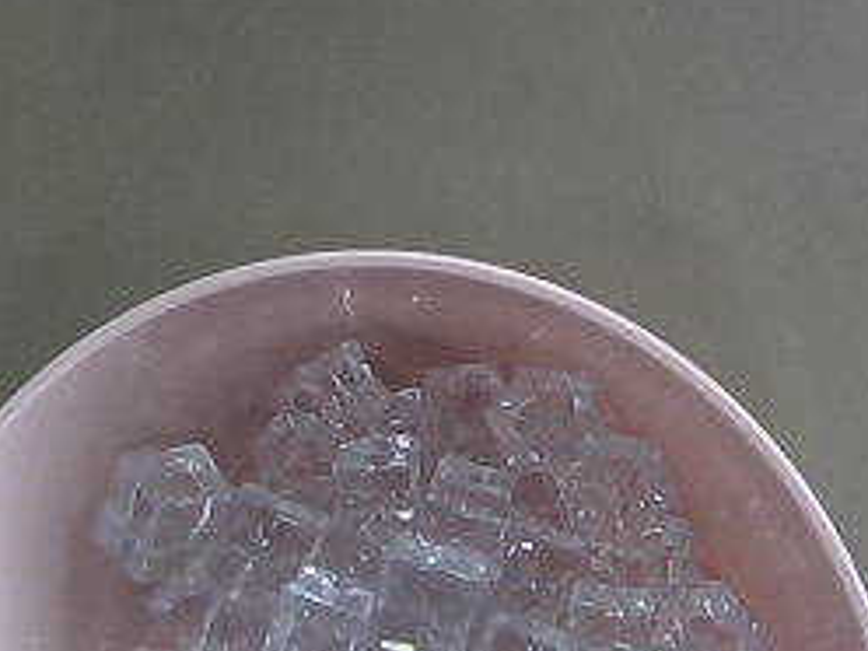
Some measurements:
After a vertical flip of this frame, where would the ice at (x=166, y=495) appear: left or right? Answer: Left
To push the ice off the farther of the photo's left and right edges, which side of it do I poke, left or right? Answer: Left
